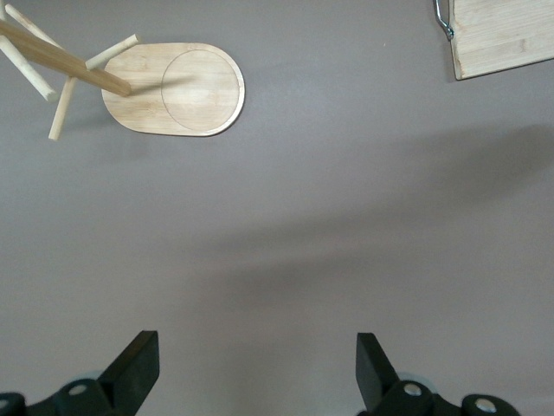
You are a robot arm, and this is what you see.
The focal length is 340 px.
- Is the pale board seen at [187, 86] on the left or right of the gripper as seen in the photo?
- Left
- depth from camera for the pale board seen at [187, 86]
Use inches.
- 20.1 in
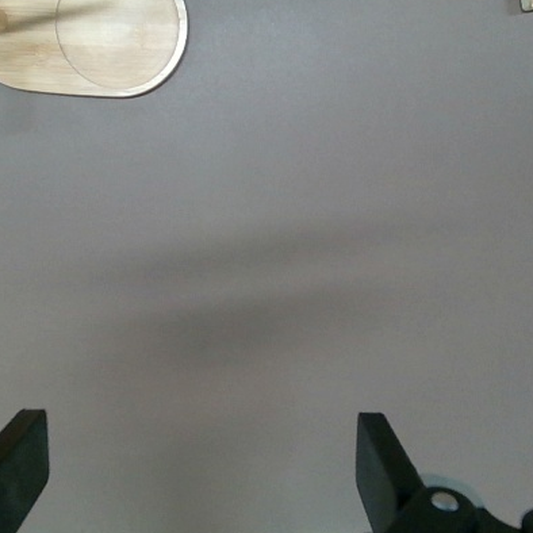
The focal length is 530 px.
- Is the pale board seen at [95, 15] on the left or right of the gripper as seen in the photo?
- Left
- depth from camera for the pale board seen at [95, 15]
Use inches.
- 19.8 in
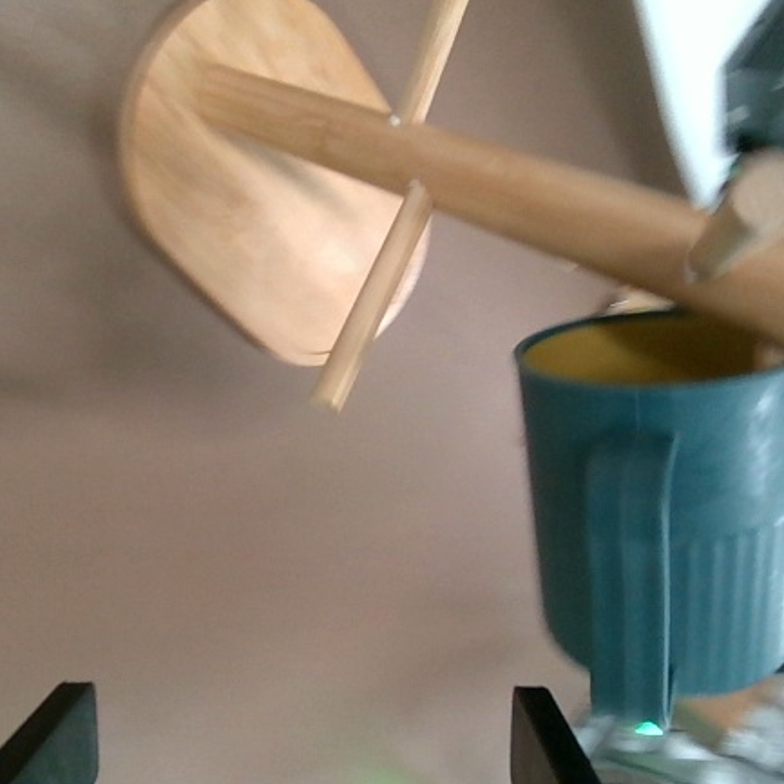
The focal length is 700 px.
- Is the cup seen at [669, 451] on the left or right of the gripper as seen in the photo?
- Right
- depth from camera for the cup
Use inches.
- 6.0 in
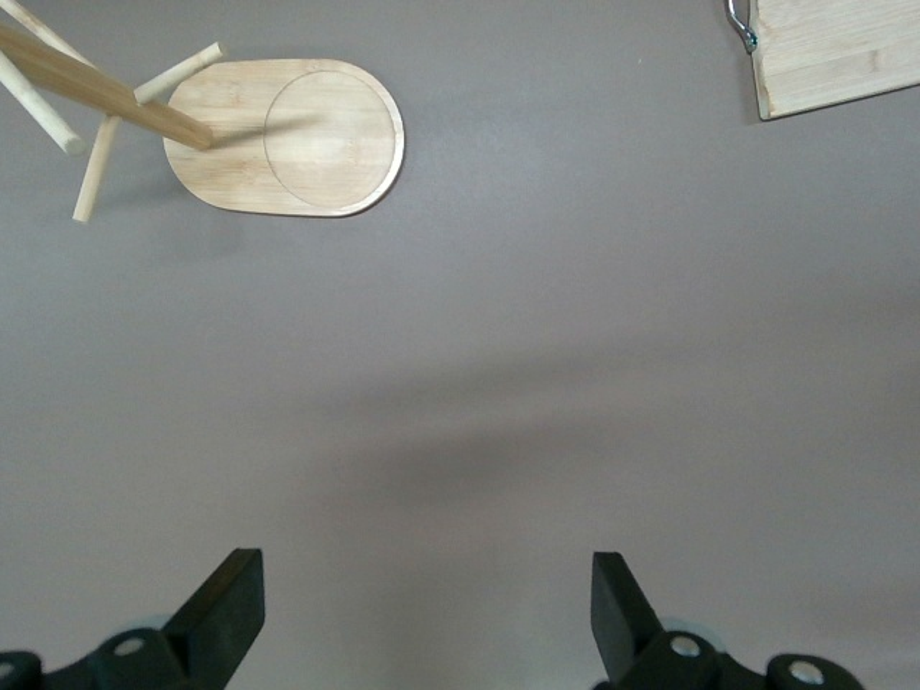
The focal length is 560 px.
- Is the pale board seen at [308, 130] on the left or right of the gripper as seen in the photo?
- Left
- depth from camera for the pale board seen at [308, 130]
Use inches.
- 19.8 in
